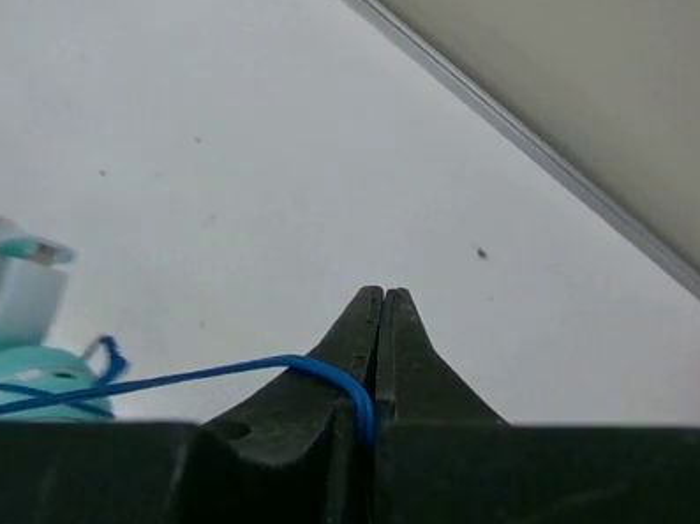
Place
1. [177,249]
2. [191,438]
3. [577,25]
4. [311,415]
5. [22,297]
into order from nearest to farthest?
[191,438] → [311,415] → [22,297] → [177,249] → [577,25]

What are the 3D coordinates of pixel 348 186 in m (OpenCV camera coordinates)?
(-0.001, -0.076, 0.687)

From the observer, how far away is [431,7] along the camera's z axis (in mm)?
782

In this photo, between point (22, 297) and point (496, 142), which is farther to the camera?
point (496, 142)

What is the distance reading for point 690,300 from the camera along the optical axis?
2.357ft

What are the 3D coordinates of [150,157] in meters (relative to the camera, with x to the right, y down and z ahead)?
(-0.183, -0.097, 0.652)

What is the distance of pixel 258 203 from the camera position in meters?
0.655

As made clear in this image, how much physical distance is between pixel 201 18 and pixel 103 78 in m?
0.131

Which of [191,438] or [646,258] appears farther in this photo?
[646,258]

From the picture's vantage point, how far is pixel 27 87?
656 millimetres

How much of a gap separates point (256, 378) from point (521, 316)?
0.842ft

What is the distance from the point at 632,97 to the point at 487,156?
0.532 feet

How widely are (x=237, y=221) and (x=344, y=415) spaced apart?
1.879 feet

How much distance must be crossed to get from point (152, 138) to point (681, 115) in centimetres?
51.1

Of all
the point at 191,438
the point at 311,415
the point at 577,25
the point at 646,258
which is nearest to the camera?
the point at 191,438

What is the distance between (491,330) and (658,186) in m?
0.255

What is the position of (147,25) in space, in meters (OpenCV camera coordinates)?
(-0.210, -0.246, 0.721)

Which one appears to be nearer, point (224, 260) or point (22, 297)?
point (22, 297)

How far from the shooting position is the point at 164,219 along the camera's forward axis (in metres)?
0.628

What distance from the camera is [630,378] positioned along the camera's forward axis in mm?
659

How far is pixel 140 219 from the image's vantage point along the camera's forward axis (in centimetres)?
62.3

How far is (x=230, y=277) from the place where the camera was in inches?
24.27

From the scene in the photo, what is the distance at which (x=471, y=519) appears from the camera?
0.031 metres
